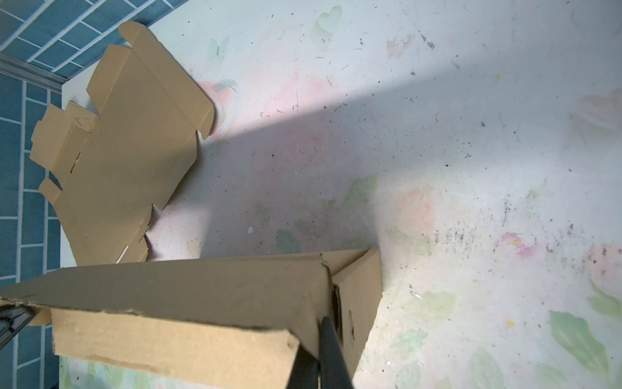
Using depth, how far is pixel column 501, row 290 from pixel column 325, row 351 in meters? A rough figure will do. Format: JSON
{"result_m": 0.23}
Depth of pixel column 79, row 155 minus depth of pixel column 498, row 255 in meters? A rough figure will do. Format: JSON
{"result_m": 0.30}
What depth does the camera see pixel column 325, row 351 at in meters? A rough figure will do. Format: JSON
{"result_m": 0.07}
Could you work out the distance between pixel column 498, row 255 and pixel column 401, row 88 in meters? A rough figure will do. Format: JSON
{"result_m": 0.19}
